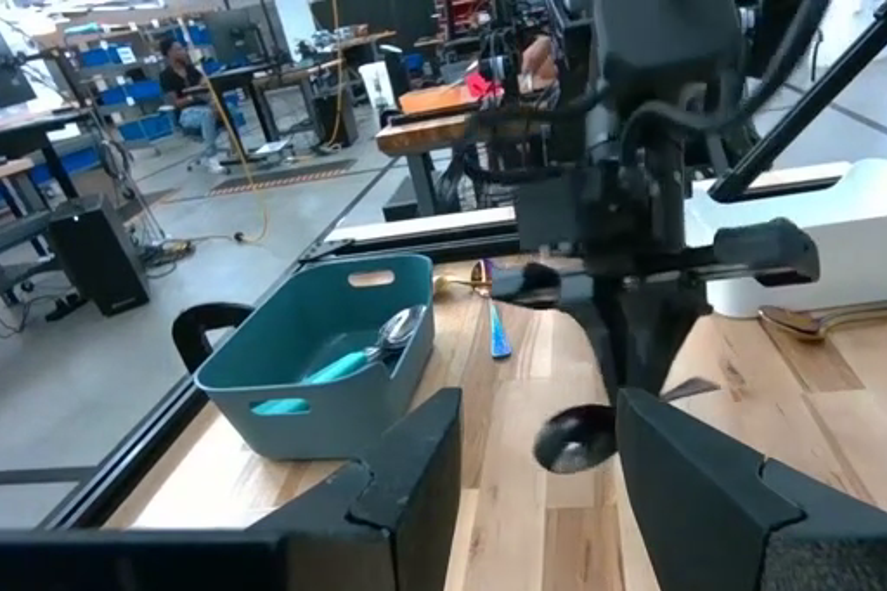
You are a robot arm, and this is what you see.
The side-to-side move that centers the gripper on the gold spoon at pixel <809, 328> is 23.8 cm right.
Measured along the approach axis, the fingertips are short of the teal handle at pixel <501, 349> by 37.3 cm.
To be in line with the teal handle at pixel <501, 349>, the fingertips should slide 0.6 cm left.
